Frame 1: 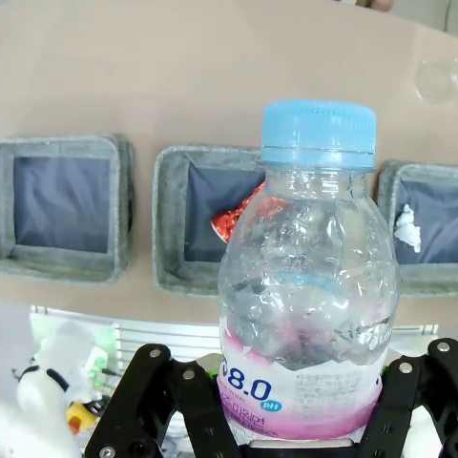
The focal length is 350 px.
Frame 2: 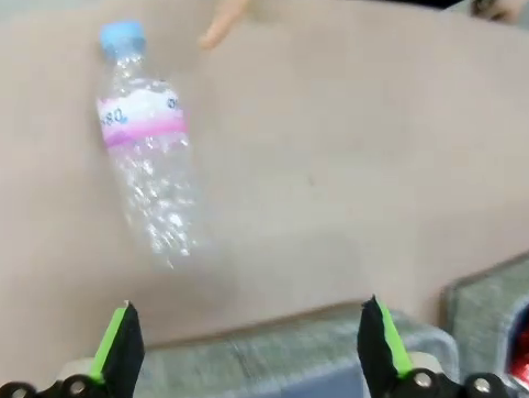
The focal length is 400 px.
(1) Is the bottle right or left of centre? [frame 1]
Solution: Right
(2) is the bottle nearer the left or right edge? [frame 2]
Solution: Left
